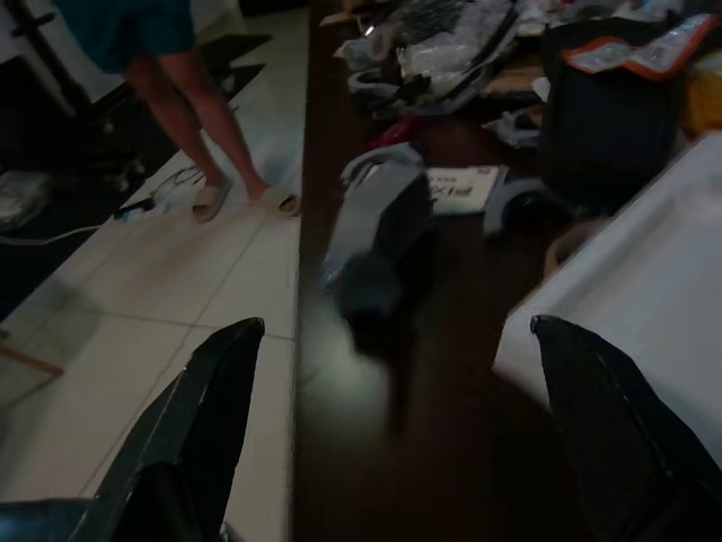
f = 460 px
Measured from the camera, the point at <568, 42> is 0.366 m away.
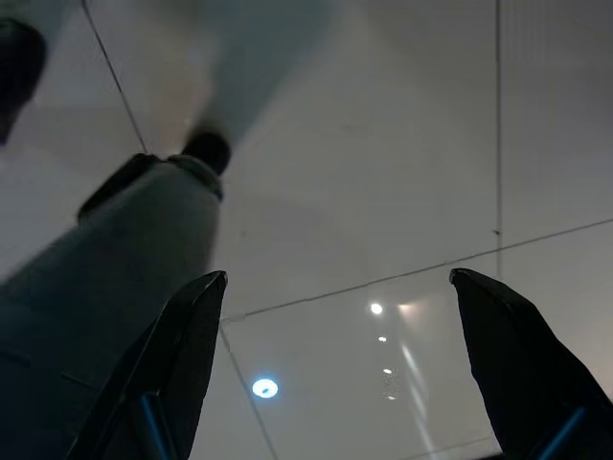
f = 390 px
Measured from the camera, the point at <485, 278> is 0.104 m away.
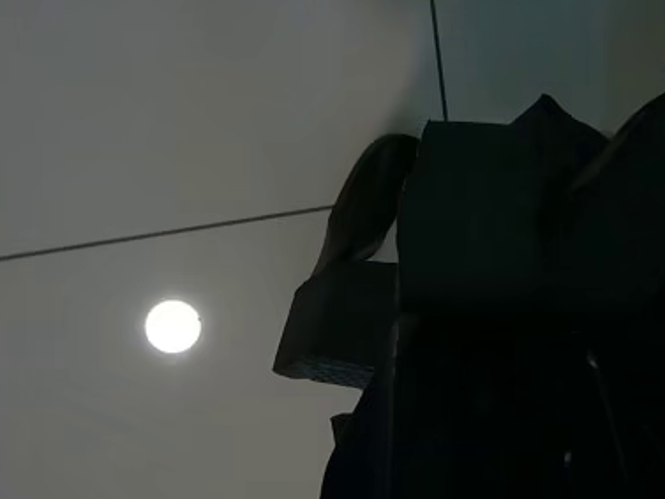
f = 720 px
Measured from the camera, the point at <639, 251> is 0.090 m away.
